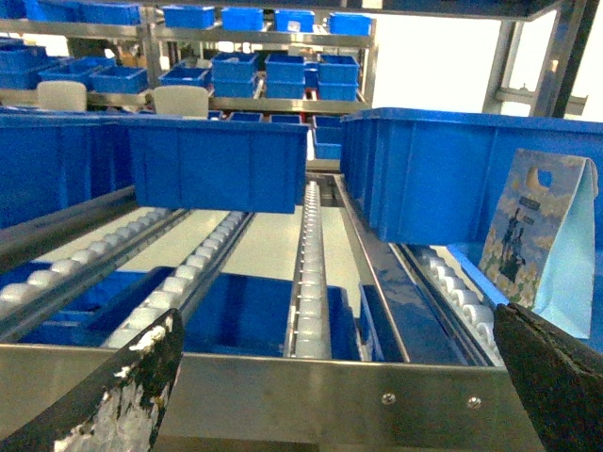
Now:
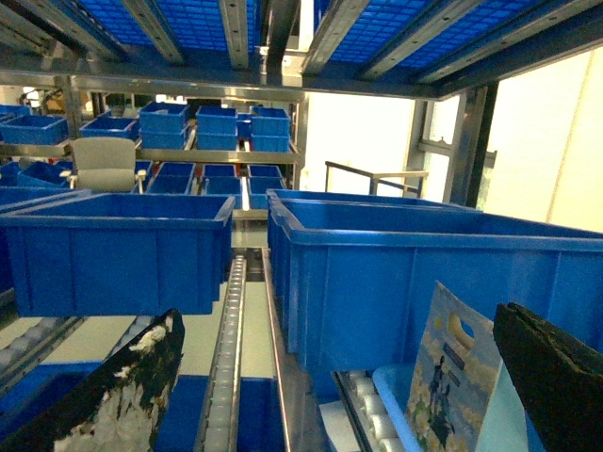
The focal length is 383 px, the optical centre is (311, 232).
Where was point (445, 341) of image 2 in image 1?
[521, 195]
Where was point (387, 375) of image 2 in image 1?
[461, 248]
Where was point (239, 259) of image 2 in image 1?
[313, 184]
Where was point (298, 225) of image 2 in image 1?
[385, 107]
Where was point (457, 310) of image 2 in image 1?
[536, 163]
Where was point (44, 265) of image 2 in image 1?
[157, 162]
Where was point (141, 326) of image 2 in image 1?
[235, 218]
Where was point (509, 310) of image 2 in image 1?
on the gripper
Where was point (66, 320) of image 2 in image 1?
[173, 212]
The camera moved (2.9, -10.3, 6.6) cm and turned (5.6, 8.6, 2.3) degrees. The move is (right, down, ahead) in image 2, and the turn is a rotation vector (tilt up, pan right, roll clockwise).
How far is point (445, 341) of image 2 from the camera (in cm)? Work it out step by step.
Same point in image 1: (521, 195)
Lens distortion: small
With the camera's turn undone = (521, 195) rotated by (-5.6, -8.6, -2.3) degrees = (450, 227)
Parallax in y = 227 − 341 = -114 px
Pixels from centre = 227 − 232 = -5 px
Depth = (focal length × move down − pixels from centre × move ahead) / parallax = (383 × (-10.3) − (-5) × 6.6) / (-114) = (-3944.9 − (-33)) / (-114) = -3911.9 / (-114) = 34.3 cm
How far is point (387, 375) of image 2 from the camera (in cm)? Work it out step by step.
Same point in image 1: (461, 248)
Lens distortion: small
With the camera's turn undone = (461, 248) rotated by (-5.6, -8.6, -2.3) degrees = (400, 280)
Parallax in y = 280 − 375 = -95 px
Pixels from centre = 280 − 232 = 48 px
Depth = (focal length × move down − pixels from centre × move ahead) / parallax = (383 × (-10.3) − 48 × 6.6) / (-95) = (-3944.9 − 316.8) / (-95) = -4261.7 / (-95) = 44.9 cm
